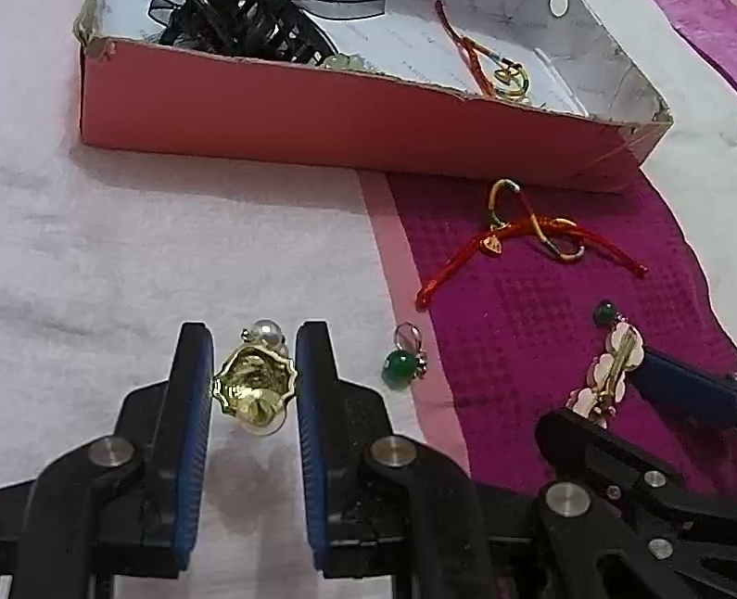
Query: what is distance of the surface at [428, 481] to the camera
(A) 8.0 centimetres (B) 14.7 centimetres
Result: (A) 8.0 centimetres
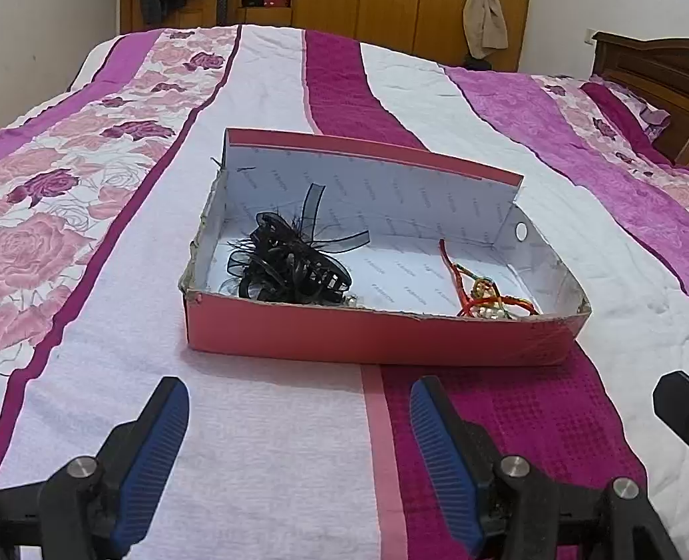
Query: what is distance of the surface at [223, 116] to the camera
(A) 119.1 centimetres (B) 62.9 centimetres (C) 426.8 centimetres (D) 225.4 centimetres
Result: (B) 62.9 centimetres
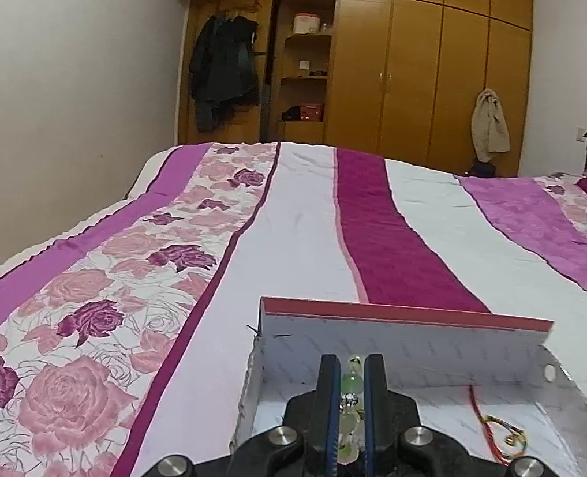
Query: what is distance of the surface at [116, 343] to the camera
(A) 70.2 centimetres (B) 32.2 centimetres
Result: (B) 32.2 centimetres
